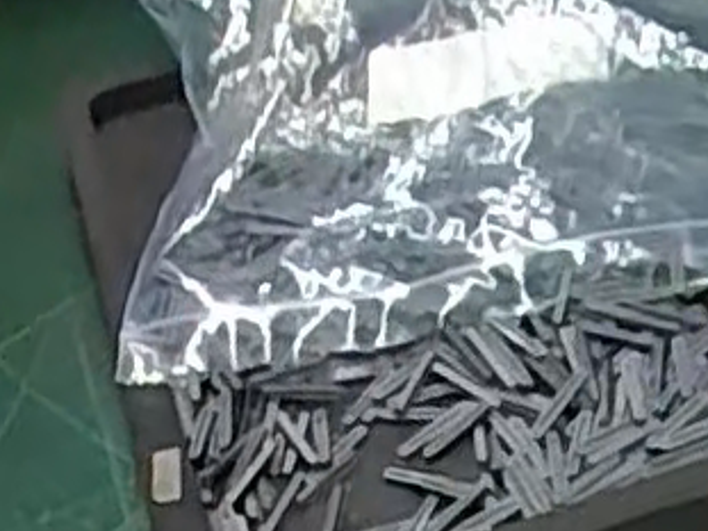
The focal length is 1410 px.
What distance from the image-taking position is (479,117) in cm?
42.2

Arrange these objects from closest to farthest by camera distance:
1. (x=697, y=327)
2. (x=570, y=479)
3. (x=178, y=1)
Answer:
(x=570, y=479), (x=697, y=327), (x=178, y=1)

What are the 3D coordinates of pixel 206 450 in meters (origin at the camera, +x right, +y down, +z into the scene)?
(-0.035, 0.043, 0.334)

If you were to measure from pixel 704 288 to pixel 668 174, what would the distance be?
0.041m

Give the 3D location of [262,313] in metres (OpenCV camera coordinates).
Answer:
(-0.023, 0.012, 0.360)

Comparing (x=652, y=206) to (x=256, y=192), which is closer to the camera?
(x=652, y=206)

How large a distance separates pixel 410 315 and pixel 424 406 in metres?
0.026

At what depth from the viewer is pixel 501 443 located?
0.328 metres

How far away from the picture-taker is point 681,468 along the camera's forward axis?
0.308 m

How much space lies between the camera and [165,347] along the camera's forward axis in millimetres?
358

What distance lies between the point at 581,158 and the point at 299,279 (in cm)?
8.7

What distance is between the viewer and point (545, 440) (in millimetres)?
326

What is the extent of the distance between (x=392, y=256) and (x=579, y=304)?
2.02 inches

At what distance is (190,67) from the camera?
45.1cm

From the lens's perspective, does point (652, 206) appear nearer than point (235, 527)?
No

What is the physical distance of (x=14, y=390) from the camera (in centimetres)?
39.2

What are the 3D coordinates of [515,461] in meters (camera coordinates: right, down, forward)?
(0.037, 0.045, 0.322)

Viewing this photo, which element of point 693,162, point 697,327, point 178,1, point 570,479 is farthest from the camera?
point 178,1

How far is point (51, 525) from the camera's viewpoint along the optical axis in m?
0.348

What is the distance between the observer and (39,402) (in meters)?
0.386

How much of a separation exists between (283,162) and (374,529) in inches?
5.84

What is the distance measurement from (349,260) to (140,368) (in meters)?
0.061
